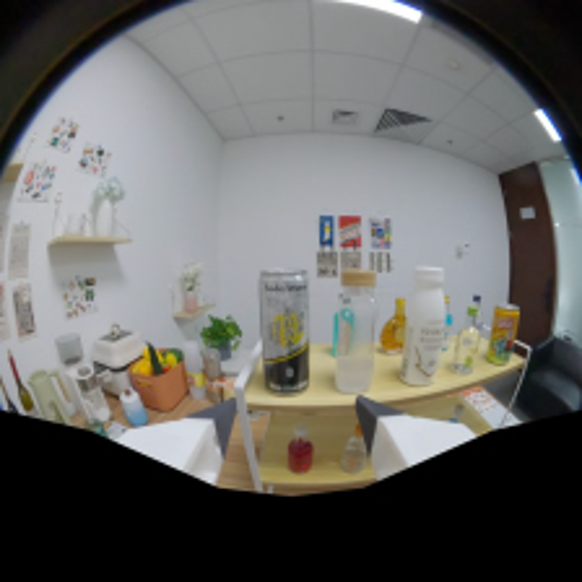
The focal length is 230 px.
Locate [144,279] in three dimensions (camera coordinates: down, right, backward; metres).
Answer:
(-0.071, -0.777, -1.019)

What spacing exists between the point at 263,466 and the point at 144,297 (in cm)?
107.0

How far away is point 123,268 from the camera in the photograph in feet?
2.78

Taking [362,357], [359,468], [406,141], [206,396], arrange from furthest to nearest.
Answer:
[406,141]
[206,396]
[359,468]
[362,357]

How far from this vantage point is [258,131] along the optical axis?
181.3 centimetres

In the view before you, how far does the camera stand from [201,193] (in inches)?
64.43

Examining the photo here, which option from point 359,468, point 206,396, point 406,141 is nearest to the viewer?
point 359,468

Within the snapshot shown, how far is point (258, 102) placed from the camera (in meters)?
1.32

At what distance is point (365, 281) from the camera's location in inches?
9.04

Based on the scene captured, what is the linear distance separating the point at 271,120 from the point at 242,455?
2325 millimetres

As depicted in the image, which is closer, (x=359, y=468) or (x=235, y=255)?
(x=359, y=468)

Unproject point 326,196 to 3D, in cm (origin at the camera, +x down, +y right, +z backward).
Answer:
(-89.2, 32.2, -194.9)

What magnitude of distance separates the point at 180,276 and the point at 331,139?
74.55 inches

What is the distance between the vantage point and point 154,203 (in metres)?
1.05

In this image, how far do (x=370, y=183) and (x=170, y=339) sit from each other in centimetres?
212.2

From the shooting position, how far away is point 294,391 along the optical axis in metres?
0.24

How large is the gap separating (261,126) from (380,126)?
1154mm

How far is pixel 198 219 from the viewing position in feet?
5.38

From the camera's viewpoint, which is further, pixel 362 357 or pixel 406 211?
pixel 406 211

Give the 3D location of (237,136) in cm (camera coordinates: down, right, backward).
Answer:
(-159.9, -54.5, -186.7)

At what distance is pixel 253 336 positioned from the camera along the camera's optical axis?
217.0cm

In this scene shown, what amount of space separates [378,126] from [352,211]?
0.97 m

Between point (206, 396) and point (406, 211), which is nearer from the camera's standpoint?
point (206, 396)
